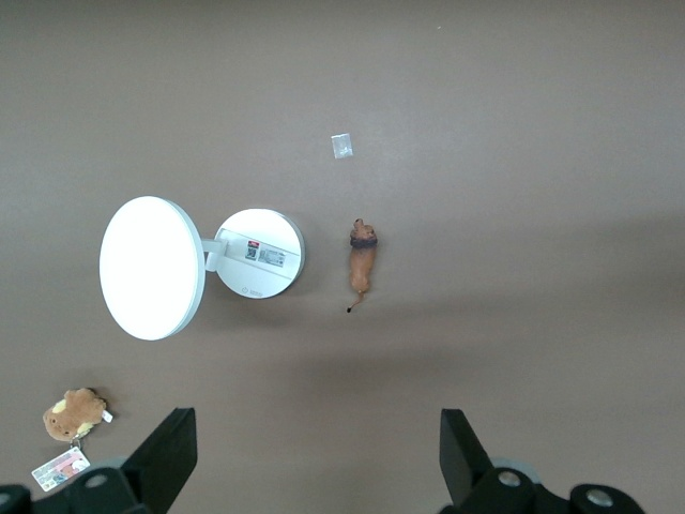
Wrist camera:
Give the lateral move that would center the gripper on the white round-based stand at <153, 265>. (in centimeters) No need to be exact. left: 14 cm
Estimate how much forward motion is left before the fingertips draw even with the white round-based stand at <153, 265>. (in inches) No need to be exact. 7 in
